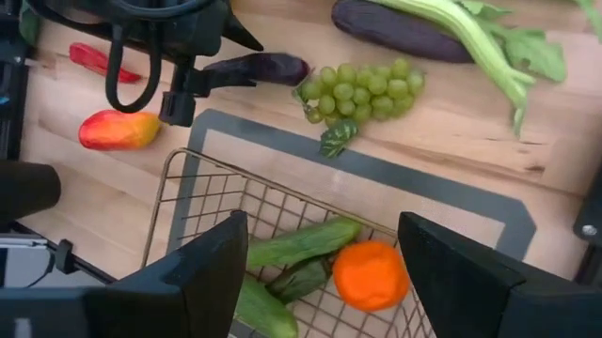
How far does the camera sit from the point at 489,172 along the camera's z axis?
0.305 meters

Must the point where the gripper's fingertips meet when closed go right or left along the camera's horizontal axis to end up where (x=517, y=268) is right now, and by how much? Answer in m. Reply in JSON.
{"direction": "right", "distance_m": 0.037}

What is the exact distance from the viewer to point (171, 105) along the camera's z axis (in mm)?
299

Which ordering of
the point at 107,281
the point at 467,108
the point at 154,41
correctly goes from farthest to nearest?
the point at 107,281 → the point at 467,108 → the point at 154,41

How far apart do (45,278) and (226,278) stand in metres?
0.695

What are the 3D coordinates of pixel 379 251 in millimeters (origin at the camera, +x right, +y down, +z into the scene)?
(77, 76, 294)

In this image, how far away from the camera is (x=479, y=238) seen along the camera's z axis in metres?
0.312

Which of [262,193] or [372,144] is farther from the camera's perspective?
[262,193]

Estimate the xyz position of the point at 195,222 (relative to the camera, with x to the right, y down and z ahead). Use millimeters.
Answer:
(-151, 73, 440)

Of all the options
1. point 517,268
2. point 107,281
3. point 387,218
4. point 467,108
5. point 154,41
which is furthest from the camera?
point 107,281

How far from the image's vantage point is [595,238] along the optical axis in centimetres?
25.8

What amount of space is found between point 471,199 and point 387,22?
0.201 m

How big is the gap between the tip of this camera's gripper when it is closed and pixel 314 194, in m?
0.263

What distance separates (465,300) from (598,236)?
0.286 m

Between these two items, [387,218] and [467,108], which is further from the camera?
[387,218]

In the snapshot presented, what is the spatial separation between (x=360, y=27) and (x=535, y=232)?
10.57 inches

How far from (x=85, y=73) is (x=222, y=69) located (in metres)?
0.291

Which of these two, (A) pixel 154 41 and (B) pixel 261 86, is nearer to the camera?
(A) pixel 154 41

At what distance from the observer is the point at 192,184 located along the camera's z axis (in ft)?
1.431

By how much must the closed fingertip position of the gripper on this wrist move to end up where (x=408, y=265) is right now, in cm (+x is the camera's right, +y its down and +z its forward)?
(2.5, 1.2, -1.0)

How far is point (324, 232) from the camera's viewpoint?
335 mm

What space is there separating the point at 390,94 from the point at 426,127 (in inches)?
2.38

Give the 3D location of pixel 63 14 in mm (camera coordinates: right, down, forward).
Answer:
(-172, -115, 220)

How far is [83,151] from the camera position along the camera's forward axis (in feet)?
1.689

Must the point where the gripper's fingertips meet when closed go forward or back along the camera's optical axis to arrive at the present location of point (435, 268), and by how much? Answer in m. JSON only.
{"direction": "back", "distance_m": 0.026}

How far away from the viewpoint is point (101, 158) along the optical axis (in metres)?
0.500

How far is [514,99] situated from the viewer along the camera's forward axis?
264 millimetres
